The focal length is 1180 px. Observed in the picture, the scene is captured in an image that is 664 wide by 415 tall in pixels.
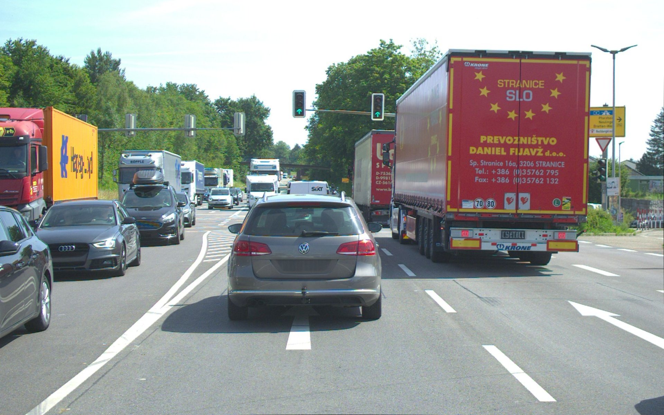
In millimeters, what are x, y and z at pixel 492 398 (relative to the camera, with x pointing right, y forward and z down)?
(1207, 8785, 1436)

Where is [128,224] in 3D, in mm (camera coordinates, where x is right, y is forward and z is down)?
(-3832, 22507, 400)

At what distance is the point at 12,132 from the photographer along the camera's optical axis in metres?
31.8

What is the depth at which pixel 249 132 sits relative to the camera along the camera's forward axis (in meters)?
69.4

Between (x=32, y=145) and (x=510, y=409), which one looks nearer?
(x=510, y=409)

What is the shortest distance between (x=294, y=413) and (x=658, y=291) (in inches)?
449

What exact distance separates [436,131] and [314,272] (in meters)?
13.1

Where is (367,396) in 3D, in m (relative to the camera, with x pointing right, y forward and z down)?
(0.29, 8.95, 1.45)

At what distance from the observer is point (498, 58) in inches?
822

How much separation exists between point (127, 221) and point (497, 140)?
7.59 metres

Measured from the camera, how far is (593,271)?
73.4 ft

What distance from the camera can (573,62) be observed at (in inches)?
820

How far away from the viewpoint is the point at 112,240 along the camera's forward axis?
21525 millimetres

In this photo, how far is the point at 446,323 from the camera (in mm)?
13643

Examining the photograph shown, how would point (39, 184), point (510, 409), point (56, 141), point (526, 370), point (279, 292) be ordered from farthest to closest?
point (56, 141) > point (39, 184) > point (279, 292) > point (526, 370) > point (510, 409)

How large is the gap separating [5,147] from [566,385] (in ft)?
87.9

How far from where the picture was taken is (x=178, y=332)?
12719 millimetres

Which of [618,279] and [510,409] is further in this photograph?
[618,279]

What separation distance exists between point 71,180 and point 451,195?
1752cm

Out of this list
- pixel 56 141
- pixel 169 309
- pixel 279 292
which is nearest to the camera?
pixel 279 292

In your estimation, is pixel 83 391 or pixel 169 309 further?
pixel 169 309

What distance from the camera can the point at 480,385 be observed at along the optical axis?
9262mm

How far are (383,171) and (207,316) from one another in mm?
34028
